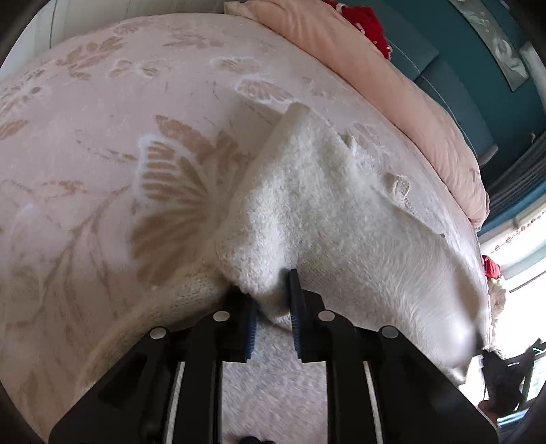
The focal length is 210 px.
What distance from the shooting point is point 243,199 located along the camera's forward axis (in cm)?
11.5

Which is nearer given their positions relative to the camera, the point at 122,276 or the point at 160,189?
the point at 122,276

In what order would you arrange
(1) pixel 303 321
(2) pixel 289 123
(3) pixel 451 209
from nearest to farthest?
(1) pixel 303 321
(2) pixel 289 123
(3) pixel 451 209

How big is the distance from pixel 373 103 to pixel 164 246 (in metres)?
0.714

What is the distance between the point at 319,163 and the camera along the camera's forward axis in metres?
0.165

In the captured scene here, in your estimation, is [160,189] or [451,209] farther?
[451,209]

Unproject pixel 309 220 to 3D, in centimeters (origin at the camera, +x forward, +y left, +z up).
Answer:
(14.1, -2.5, 0.2)

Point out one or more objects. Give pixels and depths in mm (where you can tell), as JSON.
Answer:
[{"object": "teal wall", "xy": [478, 85]}, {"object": "white fuzzy knit garment", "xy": [317, 204], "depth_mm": 150}, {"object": "pink quilt", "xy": [392, 75], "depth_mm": 475}]

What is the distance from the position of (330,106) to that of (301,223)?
259mm

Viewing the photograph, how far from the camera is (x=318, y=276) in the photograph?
0.435ft

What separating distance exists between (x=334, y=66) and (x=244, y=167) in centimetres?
59.9

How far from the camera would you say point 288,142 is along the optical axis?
0.154 metres

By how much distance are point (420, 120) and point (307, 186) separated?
73.2cm

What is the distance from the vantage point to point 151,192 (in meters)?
0.103

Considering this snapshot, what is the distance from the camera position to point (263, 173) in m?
0.130

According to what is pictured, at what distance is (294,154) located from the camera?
6.01 inches

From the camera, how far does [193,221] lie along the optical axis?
0.363ft

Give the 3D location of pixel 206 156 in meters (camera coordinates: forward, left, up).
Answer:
(0.133, 0.044, 0.046)
